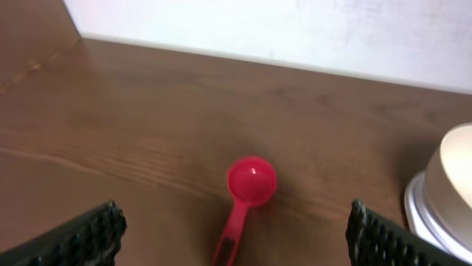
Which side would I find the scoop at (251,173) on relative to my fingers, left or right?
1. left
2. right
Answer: 2
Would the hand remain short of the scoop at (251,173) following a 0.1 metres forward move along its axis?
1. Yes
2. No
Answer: 1
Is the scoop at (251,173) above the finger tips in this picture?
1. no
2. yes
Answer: 2
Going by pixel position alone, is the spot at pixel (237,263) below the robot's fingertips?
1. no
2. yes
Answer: 2
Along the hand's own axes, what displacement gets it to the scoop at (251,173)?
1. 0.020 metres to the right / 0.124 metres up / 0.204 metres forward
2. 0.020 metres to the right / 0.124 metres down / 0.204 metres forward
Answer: 2
